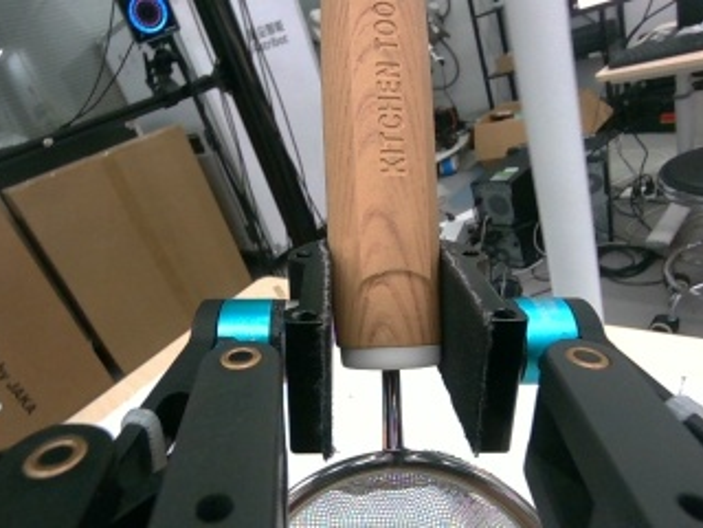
> I want to know how far the spot at (53, 372) is from the spot at (477, 223). I need it in meters.
about 1.8 m
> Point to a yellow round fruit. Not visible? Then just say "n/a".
n/a
> Estimate the real-world distance between the spot at (150, 287) and the spot at (229, 441). I need it in meters.
about 2.2 m
> Please tell me the depth of the pole at (554, 155) as seen from the camera. I need it in meters. Not visible? Then just say "n/a".
about 0.2 m
